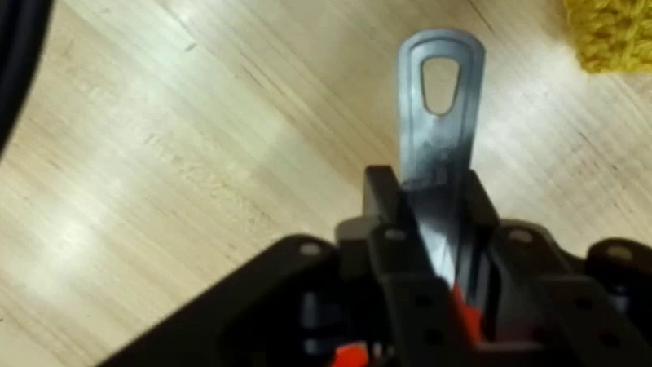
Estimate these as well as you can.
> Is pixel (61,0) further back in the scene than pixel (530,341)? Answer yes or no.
Yes
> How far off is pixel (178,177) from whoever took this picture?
0.262 m
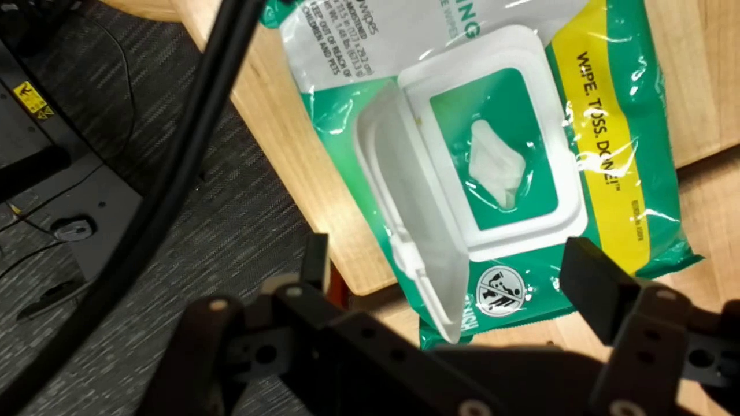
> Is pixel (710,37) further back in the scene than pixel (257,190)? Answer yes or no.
No
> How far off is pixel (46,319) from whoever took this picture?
1.529 m
